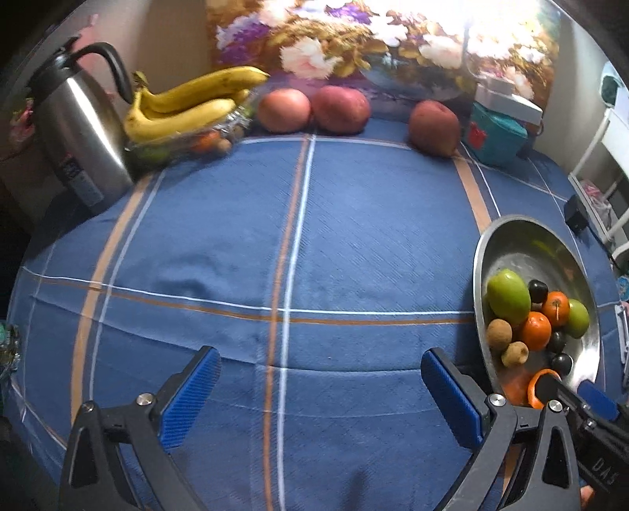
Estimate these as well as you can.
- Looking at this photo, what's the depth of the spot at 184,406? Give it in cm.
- 7.2 centimetres
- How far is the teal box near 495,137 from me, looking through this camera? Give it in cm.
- 23.6 centimetres
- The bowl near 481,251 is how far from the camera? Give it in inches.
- 6.7 inches
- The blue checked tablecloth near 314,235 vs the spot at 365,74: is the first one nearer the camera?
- Yep
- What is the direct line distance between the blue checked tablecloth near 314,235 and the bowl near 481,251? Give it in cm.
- 14.9 centimetres
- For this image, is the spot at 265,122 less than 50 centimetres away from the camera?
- Yep
